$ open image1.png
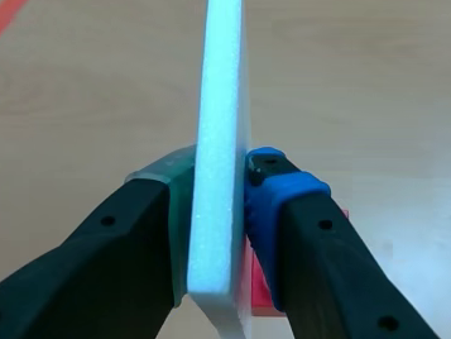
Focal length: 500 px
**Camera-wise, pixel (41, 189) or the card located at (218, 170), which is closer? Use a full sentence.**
Comparing how far pixel (41, 189) and the card located at (218, 170) are from the camera, the nearer is the card located at (218, 170).

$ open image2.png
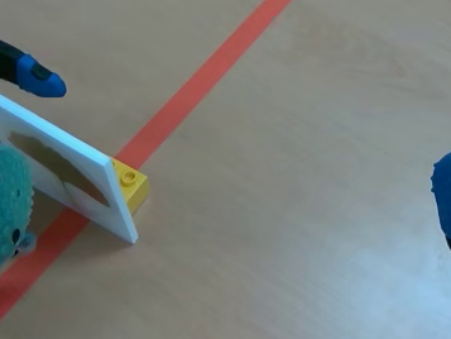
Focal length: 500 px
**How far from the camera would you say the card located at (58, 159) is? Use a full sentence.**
The distance from the camera to the card located at (58, 159) is 27.5 centimetres.

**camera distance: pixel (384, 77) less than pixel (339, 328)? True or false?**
false

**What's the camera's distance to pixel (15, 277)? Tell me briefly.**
The picture puts pixel (15, 277) at a depth of 31.9 centimetres.

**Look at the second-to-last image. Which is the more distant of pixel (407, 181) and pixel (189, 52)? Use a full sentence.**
Looking at pixel (407, 181) and pixel (189, 52), the one further back is pixel (189, 52).

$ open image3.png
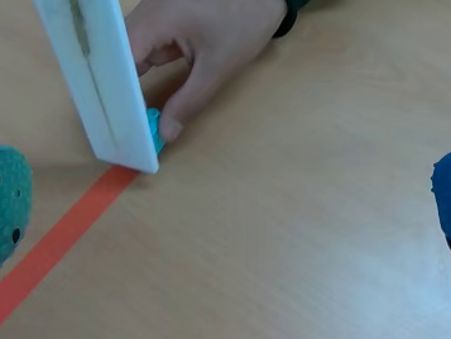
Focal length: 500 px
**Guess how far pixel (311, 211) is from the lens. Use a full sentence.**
The estimated depth of pixel (311, 211) from the camera is 33.5 centimetres.

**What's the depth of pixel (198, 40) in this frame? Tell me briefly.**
From the lens, pixel (198, 40) is about 33.3 centimetres away.

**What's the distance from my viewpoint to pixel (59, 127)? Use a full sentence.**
In this image, the depth of pixel (59, 127) is roughly 37.6 centimetres.

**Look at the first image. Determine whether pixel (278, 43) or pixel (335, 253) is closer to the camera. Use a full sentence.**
Between pixel (278, 43) and pixel (335, 253), the one more in the foreground is pixel (335, 253).

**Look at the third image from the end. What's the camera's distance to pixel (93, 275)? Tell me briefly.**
Pixel (93, 275) is at a depth of 8.0 centimetres.

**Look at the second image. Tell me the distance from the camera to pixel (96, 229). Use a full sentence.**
From where the picture was taken, pixel (96, 229) is about 33.3 centimetres away.

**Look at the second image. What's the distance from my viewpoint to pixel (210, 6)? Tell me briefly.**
The scene depth at pixel (210, 6) is 42.7 centimetres.

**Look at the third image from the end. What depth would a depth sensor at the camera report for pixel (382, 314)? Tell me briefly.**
From the lens, pixel (382, 314) is about 6.5 centimetres away.

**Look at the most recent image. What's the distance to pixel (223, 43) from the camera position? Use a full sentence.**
The estimated depth of pixel (223, 43) from the camera is 33.4 centimetres.

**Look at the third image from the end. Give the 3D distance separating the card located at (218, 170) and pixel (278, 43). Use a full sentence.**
A straight line from the card located at (218, 170) to pixel (278, 43) would be 29.5 centimetres long.

